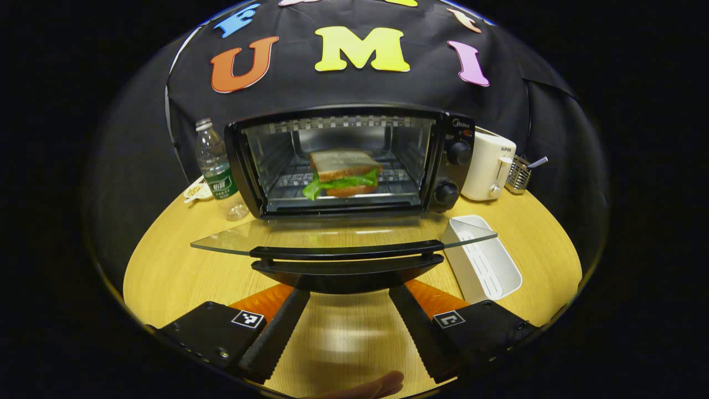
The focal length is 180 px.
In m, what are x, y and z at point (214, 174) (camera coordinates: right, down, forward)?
(-0.228, -0.054, 0.223)

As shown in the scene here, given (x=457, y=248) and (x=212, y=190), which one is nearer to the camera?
(x=457, y=248)

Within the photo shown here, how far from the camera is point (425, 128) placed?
200 mm

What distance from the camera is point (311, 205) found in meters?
0.26

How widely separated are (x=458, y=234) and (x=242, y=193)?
30.2 centimetres

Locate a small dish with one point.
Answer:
[196,191]

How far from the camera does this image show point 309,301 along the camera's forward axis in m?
0.17

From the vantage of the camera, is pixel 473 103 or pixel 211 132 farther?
pixel 473 103

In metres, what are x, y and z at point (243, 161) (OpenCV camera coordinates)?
(-0.146, -0.065, 0.201)

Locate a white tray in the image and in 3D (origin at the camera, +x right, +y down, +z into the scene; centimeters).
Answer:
[482, 257], at (16.9, 7.9, 17.4)

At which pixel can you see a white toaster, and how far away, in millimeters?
(491, 167), 239 millimeters

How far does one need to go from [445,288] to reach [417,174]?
184 mm

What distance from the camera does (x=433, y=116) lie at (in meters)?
0.17

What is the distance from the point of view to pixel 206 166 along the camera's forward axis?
212mm

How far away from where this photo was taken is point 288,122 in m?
0.17

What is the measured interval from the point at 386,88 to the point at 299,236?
0.58 m

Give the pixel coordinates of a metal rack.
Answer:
(520, 173)

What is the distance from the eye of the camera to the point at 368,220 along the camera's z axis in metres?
0.28

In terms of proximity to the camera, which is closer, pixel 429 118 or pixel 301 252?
pixel 301 252

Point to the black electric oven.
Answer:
(354, 160)

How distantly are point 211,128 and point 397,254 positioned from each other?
13.24 inches

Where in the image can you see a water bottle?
[215,168]

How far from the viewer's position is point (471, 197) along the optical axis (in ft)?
0.96
